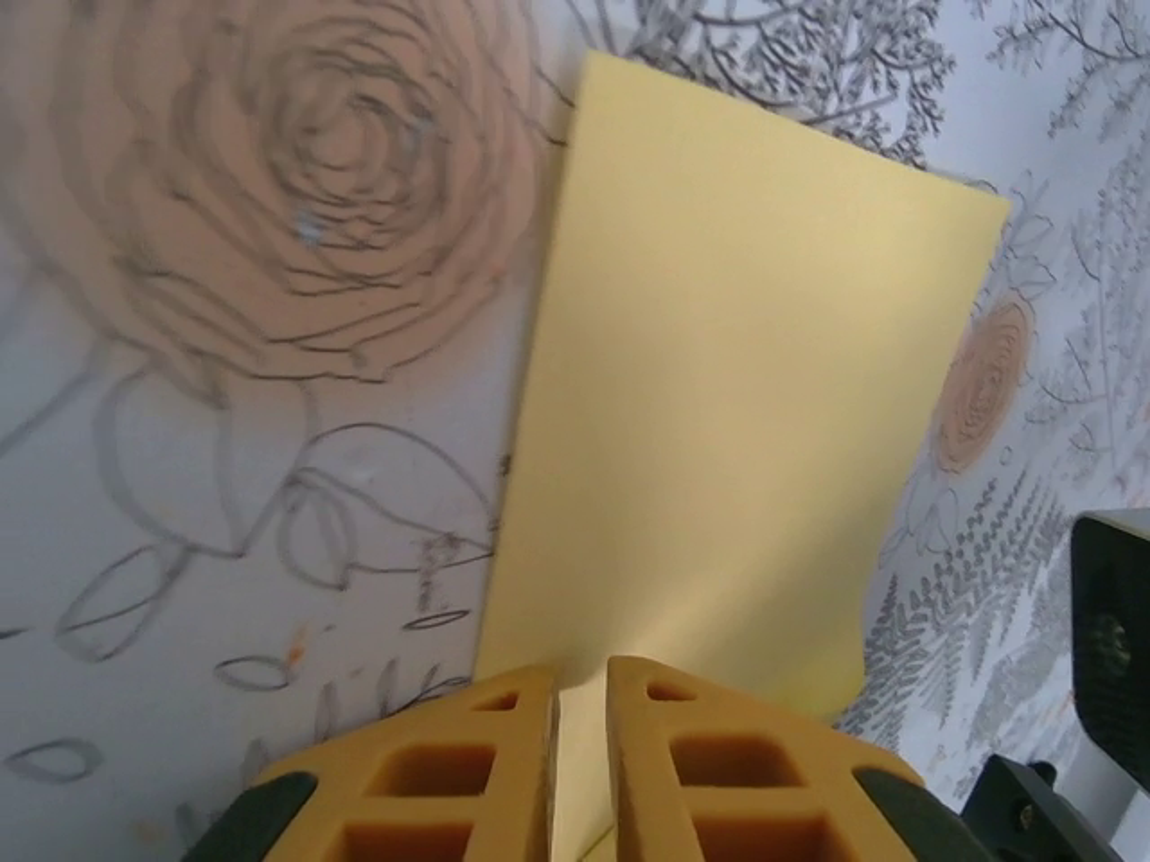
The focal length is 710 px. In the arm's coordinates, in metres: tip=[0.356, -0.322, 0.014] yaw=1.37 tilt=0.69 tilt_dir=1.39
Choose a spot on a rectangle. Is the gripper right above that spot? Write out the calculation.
Rectangle: pixel (753, 360)
Going straight down, the gripper lands at: (567, 681)
Error right in the picture ≈ 0.032 m
Error up in the picture ≈ 0.039 m
Picture right, in the arm's axes = (cos(yaw), sin(yaw)) = (cos(1.37), sin(1.37)) = (0.199, 0.980)
Picture up, in the arm's axes = (-sin(yaw), cos(yaw)) = (-0.980, 0.199)
Move = error right × picture right + error up × picture up = 0.032 × (0.199, 0.980) + 0.039 × (-0.980, 0.199) = (-0.032, 0.039) m
Goal = tip + move = (0.356, -0.322) + (-0.032, 0.039) = (0.324, -0.283) m
Distance to move = √((-0.032)² + 0.039²) = 0.050 m
Lined up (within 0.02 m)? 0.050 ≥ 0.02, so no
